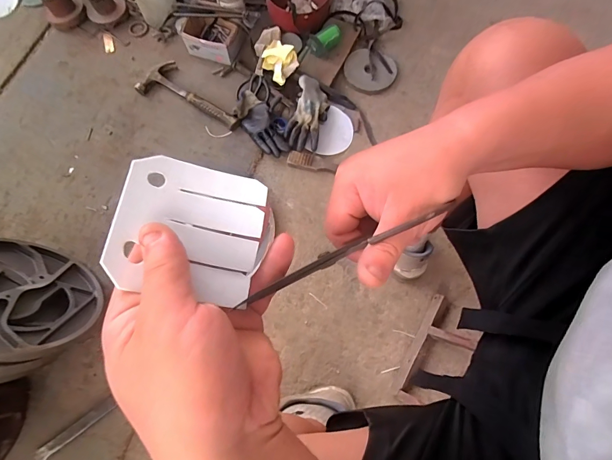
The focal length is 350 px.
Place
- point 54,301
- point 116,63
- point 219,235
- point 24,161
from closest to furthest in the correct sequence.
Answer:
point 219,235, point 54,301, point 24,161, point 116,63

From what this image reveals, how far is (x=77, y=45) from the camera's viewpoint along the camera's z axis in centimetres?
117.1

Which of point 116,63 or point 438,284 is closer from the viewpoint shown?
point 438,284

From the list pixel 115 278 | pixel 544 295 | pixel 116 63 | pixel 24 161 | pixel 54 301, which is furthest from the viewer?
pixel 116 63

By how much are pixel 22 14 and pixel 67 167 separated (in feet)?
2.268

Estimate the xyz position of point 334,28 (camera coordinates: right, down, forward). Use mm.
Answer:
(89, -628, 1103)

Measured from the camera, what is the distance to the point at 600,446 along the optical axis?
0.694 feet

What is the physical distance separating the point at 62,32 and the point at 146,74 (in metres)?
0.354

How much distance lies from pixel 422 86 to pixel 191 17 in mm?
767

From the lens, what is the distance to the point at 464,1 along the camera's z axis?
1317mm

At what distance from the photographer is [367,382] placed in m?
0.800

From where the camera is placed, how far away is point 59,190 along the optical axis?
3.181 ft

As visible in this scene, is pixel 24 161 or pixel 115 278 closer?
pixel 115 278

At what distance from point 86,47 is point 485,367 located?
1.421 metres

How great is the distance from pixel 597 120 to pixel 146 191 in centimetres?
34.1

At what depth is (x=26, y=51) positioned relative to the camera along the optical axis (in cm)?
116.4

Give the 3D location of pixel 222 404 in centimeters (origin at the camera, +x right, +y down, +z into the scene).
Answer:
(-3.9, 8.2, 16.7)

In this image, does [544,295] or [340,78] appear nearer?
[544,295]

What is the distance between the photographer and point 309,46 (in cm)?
112.8

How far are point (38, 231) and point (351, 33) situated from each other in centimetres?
110.1

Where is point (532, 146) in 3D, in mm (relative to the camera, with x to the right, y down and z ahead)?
(183, -67, 286)

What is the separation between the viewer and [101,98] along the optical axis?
109.5 centimetres

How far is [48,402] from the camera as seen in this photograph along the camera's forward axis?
789 millimetres
